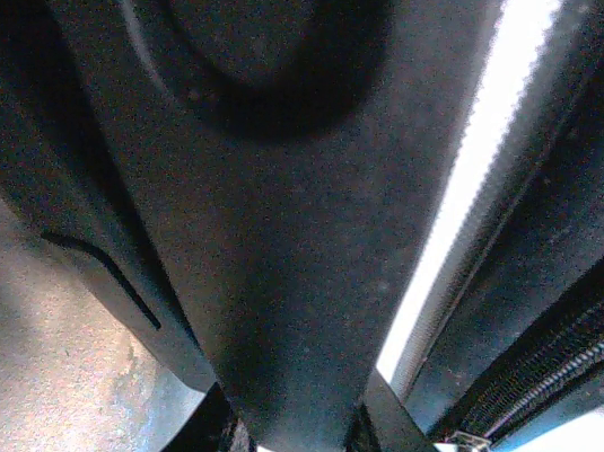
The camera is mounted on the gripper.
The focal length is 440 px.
### Please tell me the depth of the surface at <5, 346> as seen from the camera. Report lengths in meters.
0.082 metres

### Report the depth value at the surface at <66, 330>. Report lengths in meters.
0.100 metres

### I'd like the distance from the camera to the surface at <80, 285>. Report lengths in meters.
0.104 metres

### Which of the surface at <95, 413> and the surface at <262, 352> is at the front, depth-wise?
the surface at <262, 352>

### Measure how far the surface at <262, 352> and the surface at <49, 98> are from each other. Report lengths in meters.
0.042 metres

### Identify the one closer to the camera: the surface at <86, 363> or the surface at <49, 98>.
the surface at <49, 98>

